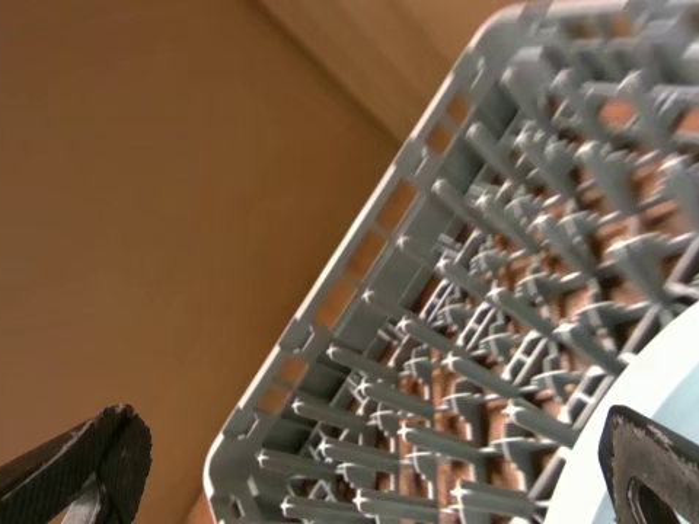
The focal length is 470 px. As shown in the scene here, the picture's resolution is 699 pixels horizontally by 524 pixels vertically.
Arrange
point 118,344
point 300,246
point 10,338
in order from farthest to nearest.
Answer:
point 300,246, point 118,344, point 10,338

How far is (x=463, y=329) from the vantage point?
1.246 ft

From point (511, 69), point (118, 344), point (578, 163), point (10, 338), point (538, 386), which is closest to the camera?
point (538, 386)

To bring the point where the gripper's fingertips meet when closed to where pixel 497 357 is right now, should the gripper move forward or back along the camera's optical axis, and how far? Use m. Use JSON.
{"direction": "forward", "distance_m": 0.249}

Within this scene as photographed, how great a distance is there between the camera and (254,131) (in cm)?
52.8

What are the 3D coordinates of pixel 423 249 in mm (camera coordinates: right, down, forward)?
(65, -11, 415)

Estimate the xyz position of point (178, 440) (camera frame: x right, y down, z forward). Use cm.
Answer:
(-20.4, 21.4, 57.5)

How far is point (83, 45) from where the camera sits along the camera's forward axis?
445 mm

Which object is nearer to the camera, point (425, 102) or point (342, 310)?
point (342, 310)

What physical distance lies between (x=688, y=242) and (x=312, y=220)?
0.40 m

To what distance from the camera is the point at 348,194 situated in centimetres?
59.7

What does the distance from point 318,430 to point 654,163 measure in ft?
1.19

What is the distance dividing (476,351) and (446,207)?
12.9 cm

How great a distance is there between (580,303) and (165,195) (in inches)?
16.14

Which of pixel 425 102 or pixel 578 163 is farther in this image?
pixel 425 102

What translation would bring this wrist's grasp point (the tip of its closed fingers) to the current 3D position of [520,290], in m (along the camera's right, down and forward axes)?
(0.122, -0.013, 0.247)

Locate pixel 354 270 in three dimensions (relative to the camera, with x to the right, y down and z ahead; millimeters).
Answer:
(5, 7, 419)

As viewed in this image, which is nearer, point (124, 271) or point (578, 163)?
point (578, 163)

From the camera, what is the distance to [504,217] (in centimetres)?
35.1

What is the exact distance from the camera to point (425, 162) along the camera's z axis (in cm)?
41.4

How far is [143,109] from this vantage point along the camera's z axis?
47.8 cm

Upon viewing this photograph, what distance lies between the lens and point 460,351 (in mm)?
361

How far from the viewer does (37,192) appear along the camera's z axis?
0.46 metres

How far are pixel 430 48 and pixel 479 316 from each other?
0.34 meters

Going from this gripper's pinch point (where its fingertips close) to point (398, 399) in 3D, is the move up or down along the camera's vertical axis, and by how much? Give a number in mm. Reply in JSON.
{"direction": "down", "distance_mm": 74}

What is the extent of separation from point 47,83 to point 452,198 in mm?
378

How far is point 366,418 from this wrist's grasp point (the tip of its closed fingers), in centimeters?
33.8
